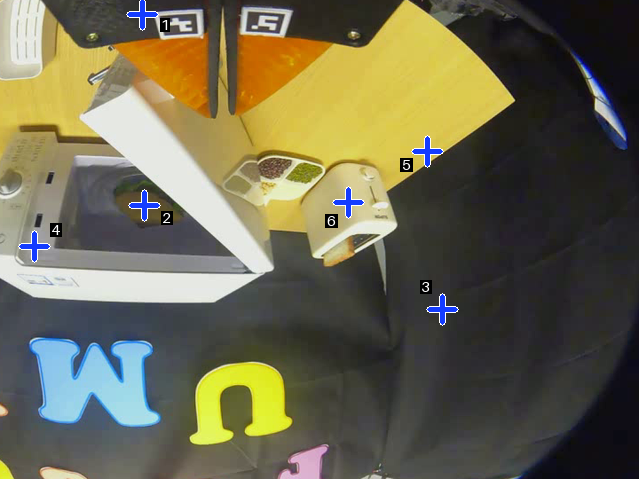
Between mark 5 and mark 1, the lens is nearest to mark 1.
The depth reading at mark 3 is 961 millimeters.
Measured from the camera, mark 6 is 596 millimeters away.
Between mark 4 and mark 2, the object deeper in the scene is mark 2.
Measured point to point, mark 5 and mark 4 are 785 millimeters apart.
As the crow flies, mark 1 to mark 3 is 1103 millimeters.
